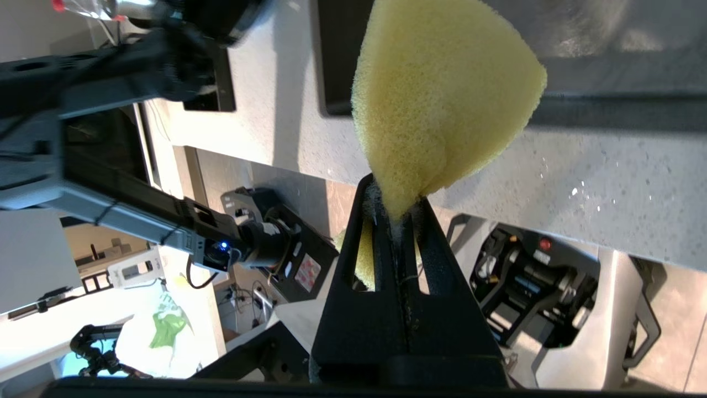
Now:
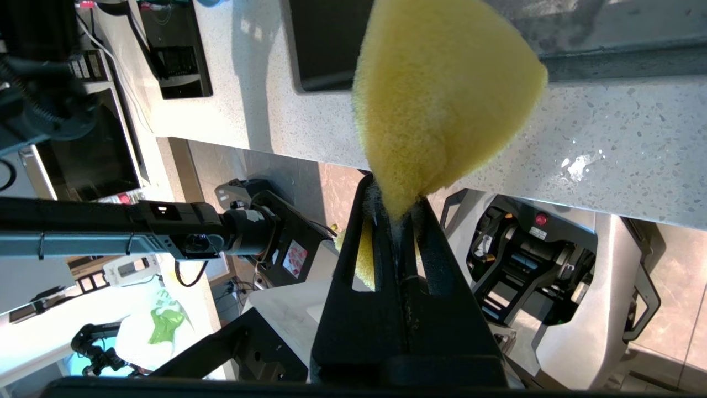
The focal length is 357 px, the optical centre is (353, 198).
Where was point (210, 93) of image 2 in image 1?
[233, 108]
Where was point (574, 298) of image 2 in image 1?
[575, 323]
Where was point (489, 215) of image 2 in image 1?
[493, 236]
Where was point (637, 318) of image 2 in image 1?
[637, 345]
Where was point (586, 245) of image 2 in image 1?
[588, 270]
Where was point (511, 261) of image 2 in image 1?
[514, 283]
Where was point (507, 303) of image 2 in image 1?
[509, 325]
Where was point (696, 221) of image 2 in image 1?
[698, 263]
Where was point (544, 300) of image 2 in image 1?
[545, 324]
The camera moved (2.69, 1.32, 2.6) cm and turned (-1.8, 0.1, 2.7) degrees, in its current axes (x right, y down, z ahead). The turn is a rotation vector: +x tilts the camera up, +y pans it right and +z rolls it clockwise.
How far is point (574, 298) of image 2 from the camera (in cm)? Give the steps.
Match in image 1: (575, 323)
Lens distortion: small
Corrected for the turn = (575, 323) rotated by (1.8, -0.1, -2.7) degrees = (577, 300)
Disparity in x = 577 - 574 = 3 px, too small to triangulate
Depth ≈ 97.1 cm
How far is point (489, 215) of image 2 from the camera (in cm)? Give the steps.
Match in image 1: (493, 236)
Lens distortion: small
Corrected for the turn = (493, 236) rotated by (1.8, -0.1, -2.7) degrees = (493, 218)
Disparity in x = 493 - 489 = 4 px, too small to triangulate
Depth ≈ 107.2 cm
